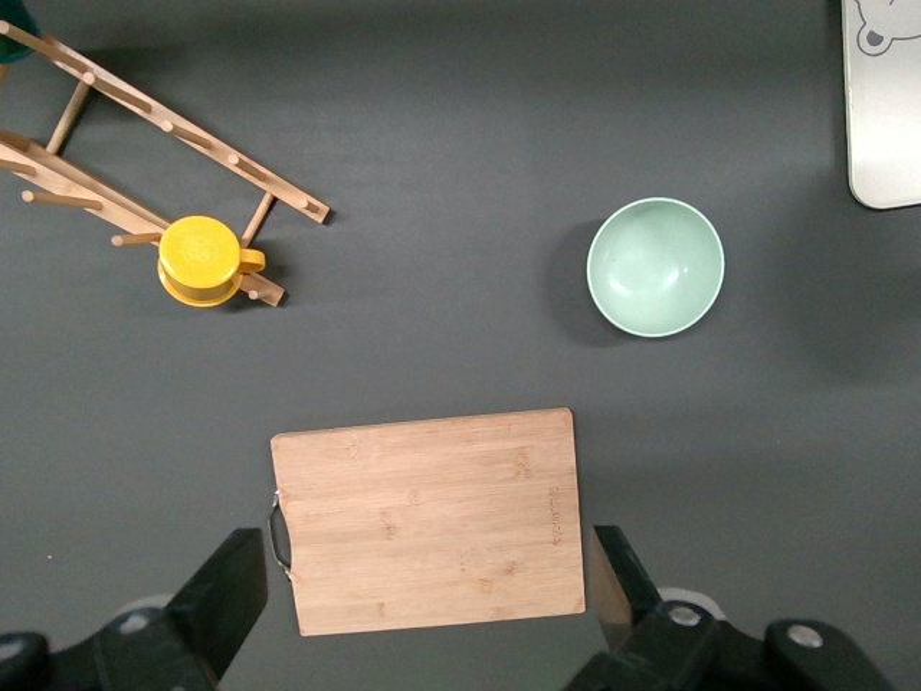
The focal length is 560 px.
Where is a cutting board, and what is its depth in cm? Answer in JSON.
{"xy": [433, 521], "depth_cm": 62.2}
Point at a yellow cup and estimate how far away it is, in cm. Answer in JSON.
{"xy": [203, 265], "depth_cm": 49.4}
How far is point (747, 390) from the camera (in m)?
0.616
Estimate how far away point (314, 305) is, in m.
0.605
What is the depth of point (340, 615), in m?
0.640
